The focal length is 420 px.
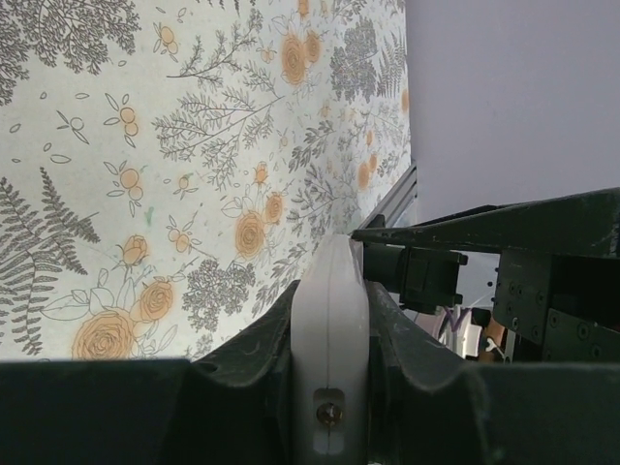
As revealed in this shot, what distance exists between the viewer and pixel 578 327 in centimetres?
14.3

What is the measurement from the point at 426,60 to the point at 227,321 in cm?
58.1

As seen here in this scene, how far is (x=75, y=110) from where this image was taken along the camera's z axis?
0.227 m

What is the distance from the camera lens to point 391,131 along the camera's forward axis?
0.665 meters

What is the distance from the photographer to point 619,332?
0.408 ft

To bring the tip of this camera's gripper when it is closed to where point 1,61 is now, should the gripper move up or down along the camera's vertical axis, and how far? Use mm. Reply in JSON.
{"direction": "up", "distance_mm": 96}

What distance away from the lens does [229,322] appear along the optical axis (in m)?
0.355

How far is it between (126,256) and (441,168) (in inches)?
25.95

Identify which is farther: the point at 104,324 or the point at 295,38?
the point at 295,38

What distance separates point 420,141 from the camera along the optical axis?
78.6cm

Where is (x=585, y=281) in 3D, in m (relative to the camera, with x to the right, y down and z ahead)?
(0.109, 0.019, 0.155)

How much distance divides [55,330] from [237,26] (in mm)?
245

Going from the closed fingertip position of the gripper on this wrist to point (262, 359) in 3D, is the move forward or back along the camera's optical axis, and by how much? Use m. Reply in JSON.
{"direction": "back", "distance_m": 0.067}

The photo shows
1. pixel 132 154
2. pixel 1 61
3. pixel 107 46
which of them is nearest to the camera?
pixel 1 61

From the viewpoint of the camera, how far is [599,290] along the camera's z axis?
151 mm

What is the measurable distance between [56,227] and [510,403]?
24.1 cm

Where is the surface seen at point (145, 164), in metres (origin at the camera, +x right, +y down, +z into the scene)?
(-0.101, -0.042, 0.267)

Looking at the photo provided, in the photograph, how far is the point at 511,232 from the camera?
149 mm

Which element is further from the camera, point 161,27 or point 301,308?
point 161,27

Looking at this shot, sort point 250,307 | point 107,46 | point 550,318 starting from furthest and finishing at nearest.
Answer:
1. point 250,307
2. point 107,46
3. point 550,318

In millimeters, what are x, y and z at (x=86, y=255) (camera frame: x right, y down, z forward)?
(-123, 13, 240)

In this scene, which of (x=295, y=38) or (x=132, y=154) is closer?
(x=132, y=154)

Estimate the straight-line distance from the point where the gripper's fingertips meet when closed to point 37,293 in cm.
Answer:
16.4

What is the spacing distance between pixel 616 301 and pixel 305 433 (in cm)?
13.0

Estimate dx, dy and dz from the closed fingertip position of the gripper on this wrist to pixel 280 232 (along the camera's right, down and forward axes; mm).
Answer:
(-39, -20, 263)

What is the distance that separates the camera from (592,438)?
0.099 ft

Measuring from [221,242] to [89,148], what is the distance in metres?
0.125
